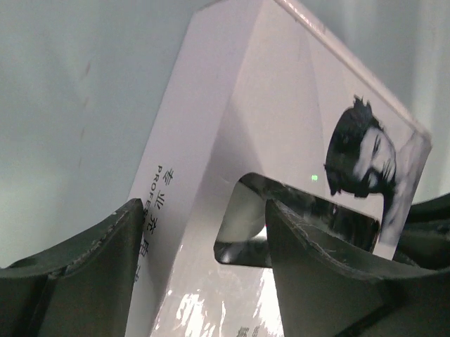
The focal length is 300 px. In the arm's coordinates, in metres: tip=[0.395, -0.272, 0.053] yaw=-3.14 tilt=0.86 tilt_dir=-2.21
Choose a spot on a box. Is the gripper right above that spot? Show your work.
Box: pixel (277, 109)
Where the gripper would land: (207, 207)
Error right in the image ≈ 0.031 m
Error up in the image ≈ 0.048 m
Image right, in the arm's axes = (cos(yaw), sin(yaw)) = (cos(-3.14), sin(-3.14)) = (-1.000, -0.002)
Image up, in the arm's axes = (-sin(yaw), cos(yaw)) = (0.002, -1.000)
Move = error right * image right + error up * image up = 0.031 * (-1.000, -0.002) + 0.048 * (0.002, -1.000) = (-0.031, -0.048) m
Goal = tip + move = (0.395, -0.272) + (-0.031, -0.048) = (0.364, -0.320) m
Distance to move = sqrt((-0.031)^2 + (-0.048)^2) = 0.057 m
Lined up (within 0.02 m)? 0.057 >= 0.02, so no
